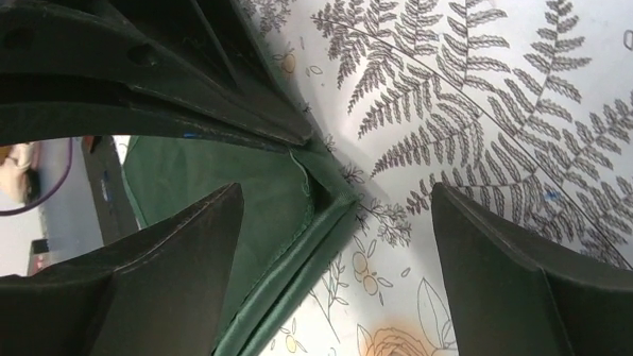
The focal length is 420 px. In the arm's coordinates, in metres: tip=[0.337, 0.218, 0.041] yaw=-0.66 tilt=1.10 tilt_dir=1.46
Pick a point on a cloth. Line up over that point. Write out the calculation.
Cloth: at (463, 36)
Spot straight below the gripper: (389, 186)
Gap right in the picture ≈ 0.033 m
Gap up in the picture ≈ 0.055 m
Picture right, in the arm's axes = (cos(yaw), sin(yaw)) = (cos(-0.66), sin(-0.66)) = (0.790, -0.613)
Picture up, in the arm's axes = (-sin(yaw), cos(yaw)) = (0.613, 0.790)
Move = gap right × picture right + gap up × picture up = 0.033 × (0.790, -0.613) + 0.055 × (0.613, 0.790) = (0.060, 0.023) m
Goal = tip + move = (0.337, 0.218) + (0.060, 0.023) = (0.397, 0.241) m
Length of the move = √(0.060² + 0.023²) = 0.064 m
Lined up already (within 0.02 m)? 0.064 ≥ 0.02, so no
